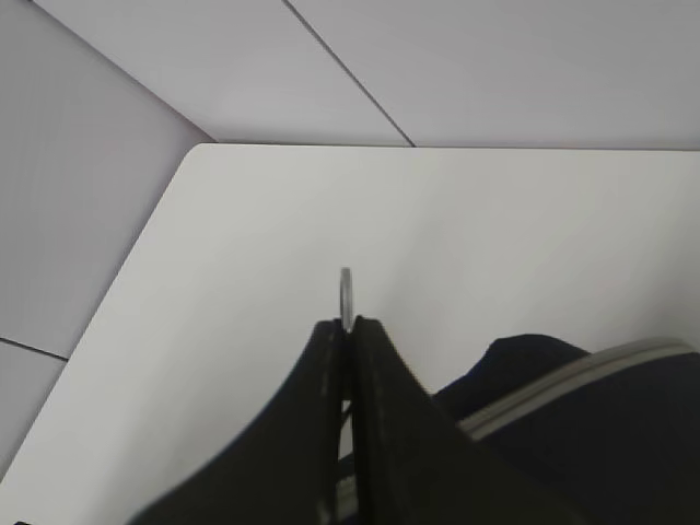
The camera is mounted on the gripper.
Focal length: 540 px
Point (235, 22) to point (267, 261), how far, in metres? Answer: about 0.22 metres
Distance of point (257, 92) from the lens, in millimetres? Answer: about 548 millimetres
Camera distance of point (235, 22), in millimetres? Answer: about 436 millimetres
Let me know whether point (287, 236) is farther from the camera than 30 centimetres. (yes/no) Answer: yes
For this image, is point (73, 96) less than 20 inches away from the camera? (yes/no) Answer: no
